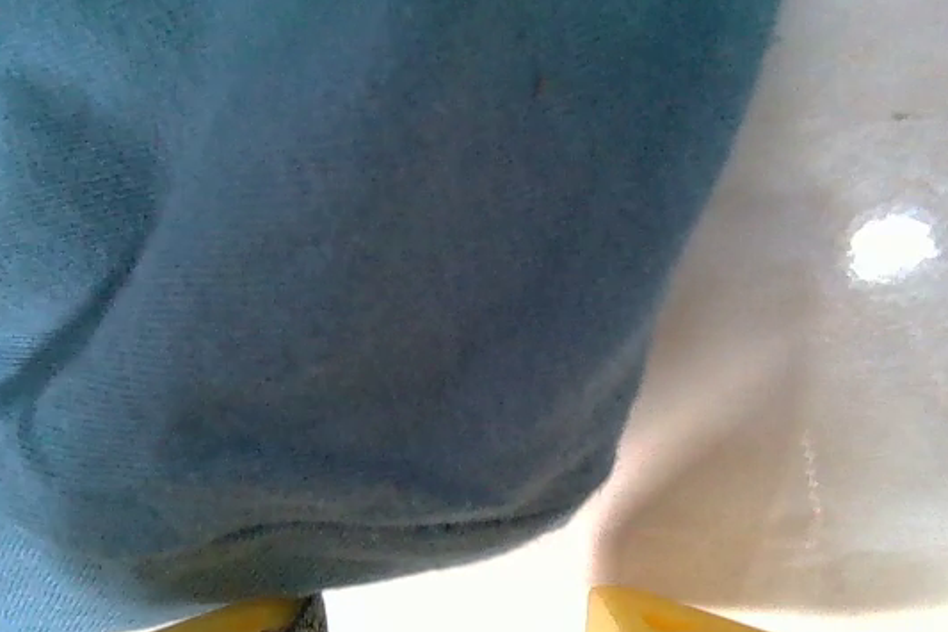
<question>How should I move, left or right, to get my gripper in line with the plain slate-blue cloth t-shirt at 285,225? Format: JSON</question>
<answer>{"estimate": "left"}</answer>
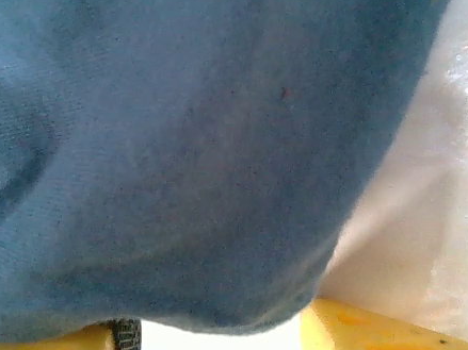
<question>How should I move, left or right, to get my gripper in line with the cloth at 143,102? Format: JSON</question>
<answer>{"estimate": "left"}</answer>
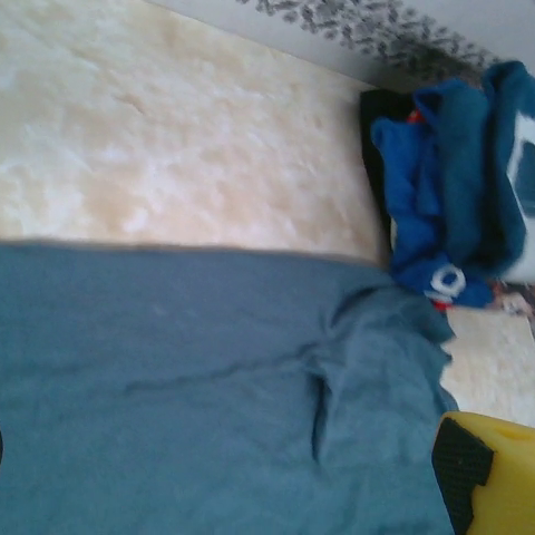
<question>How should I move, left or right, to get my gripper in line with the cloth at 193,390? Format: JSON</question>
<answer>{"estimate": "left"}</answer>
